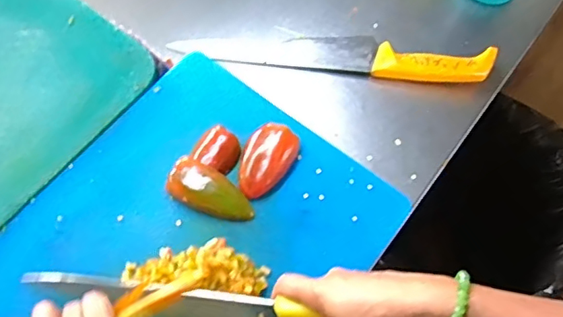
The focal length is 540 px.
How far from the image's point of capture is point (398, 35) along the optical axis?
0.66m

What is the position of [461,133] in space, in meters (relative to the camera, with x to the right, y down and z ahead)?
(0.205, -0.028, 0.617)

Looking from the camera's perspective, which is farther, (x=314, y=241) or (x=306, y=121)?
(x=306, y=121)

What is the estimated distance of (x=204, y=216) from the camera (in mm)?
536

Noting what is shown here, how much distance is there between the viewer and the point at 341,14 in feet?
2.20

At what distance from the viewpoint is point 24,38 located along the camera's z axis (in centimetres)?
59.5

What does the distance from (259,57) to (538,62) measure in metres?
1.21

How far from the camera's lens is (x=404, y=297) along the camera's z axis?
409mm

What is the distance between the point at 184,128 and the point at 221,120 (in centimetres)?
4.1

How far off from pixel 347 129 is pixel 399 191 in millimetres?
90

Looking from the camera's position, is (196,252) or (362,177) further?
(362,177)

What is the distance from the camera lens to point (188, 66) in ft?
1.99

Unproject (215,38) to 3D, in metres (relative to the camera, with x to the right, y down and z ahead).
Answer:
(-0.077, -0.141, 0.644)

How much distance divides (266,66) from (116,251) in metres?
0.27

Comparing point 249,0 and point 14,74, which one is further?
point 249,0

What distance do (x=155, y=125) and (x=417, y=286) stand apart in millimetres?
318

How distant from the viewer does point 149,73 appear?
59.1 cm

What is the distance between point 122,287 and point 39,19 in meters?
0.32

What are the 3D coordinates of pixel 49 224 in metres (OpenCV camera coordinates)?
(-0.224, 0.064, 0.521)

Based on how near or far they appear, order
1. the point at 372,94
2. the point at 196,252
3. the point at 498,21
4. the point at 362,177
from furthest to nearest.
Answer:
1. the point at 498,21
2. the point at 372,94
3. the point at 362,177
4. the point at 196,252

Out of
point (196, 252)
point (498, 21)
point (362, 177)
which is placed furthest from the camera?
point (498, 21)

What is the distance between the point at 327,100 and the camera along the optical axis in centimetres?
60.4

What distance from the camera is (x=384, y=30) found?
2.183 feet
